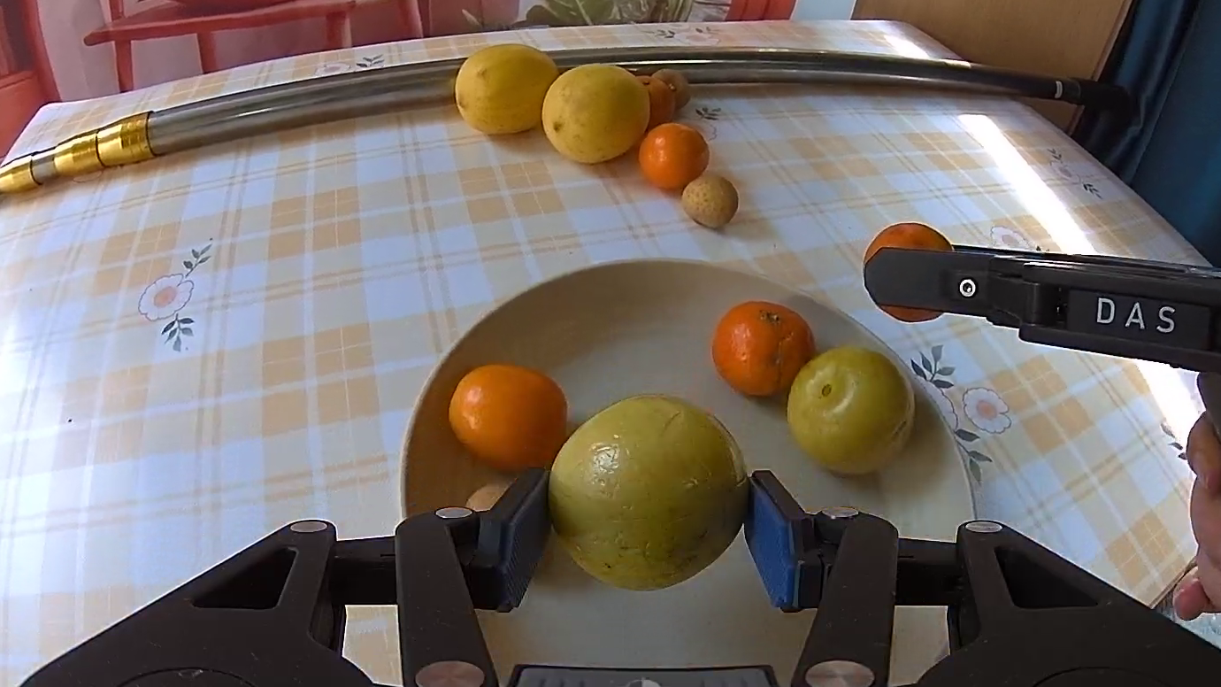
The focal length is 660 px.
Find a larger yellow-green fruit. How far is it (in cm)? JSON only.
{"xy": [648, 492], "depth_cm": 12.3}
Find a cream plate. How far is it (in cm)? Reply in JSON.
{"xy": [614, 332], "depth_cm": 26.9}
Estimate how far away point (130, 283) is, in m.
0.260
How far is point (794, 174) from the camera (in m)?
0.390
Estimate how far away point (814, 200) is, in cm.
37.4
